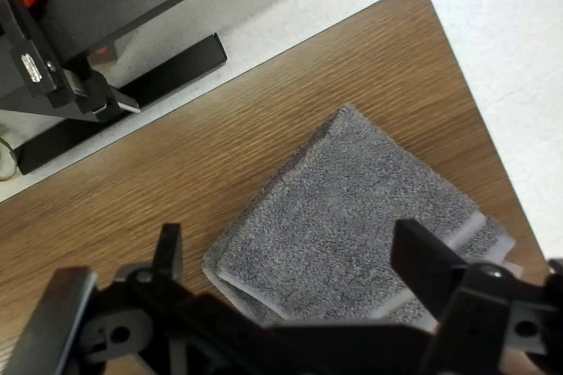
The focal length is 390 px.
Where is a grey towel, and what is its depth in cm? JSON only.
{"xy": [298, 267], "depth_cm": 33.7}
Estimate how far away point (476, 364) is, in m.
0.073
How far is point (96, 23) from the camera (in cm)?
28.7
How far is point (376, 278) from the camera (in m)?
0.336
